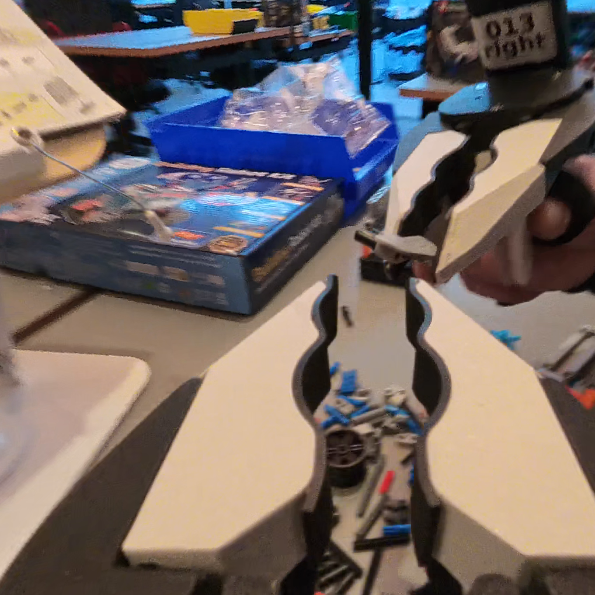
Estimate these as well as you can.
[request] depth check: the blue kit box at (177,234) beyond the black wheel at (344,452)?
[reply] Yes
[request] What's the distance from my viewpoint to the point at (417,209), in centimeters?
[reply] 18.8 cm
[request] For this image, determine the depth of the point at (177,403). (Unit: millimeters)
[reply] 91 mm
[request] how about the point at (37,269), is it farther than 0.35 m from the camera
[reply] Yes
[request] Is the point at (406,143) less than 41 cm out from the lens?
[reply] Yes
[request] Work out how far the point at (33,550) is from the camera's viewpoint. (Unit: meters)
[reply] 0.068 m
